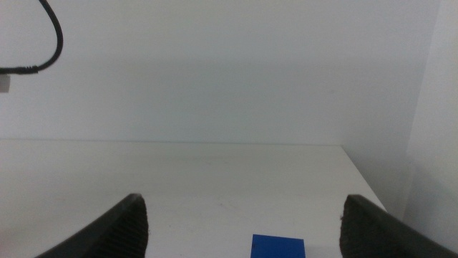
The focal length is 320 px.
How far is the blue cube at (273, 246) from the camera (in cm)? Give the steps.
True span ≈ 5.2 cm
Edge pixels: (252, 246), (304, 246)
Span in pixels = 304 − 252 = 52 px
Distance = focal length × true span / span in pixels = 320 × 5.2 / 52 = 32.0 cm
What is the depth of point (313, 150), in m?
0.633
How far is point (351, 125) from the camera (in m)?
0.643
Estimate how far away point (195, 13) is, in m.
0.583
